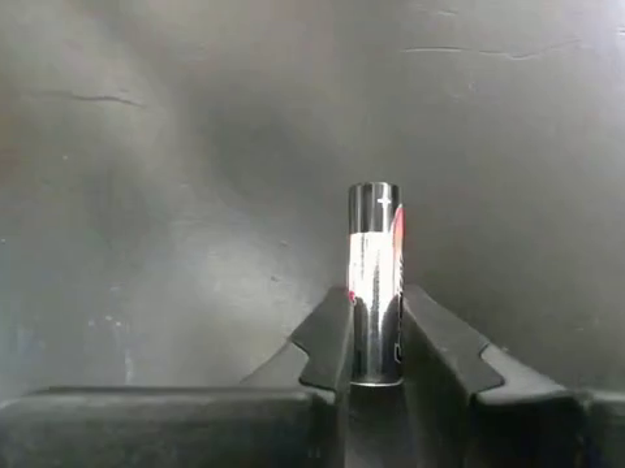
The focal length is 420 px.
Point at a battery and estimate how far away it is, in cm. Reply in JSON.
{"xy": [375, 278], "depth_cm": 9.9}
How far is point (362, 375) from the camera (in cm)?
9.7
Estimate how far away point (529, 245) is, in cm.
10.0
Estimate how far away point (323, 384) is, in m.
0.061
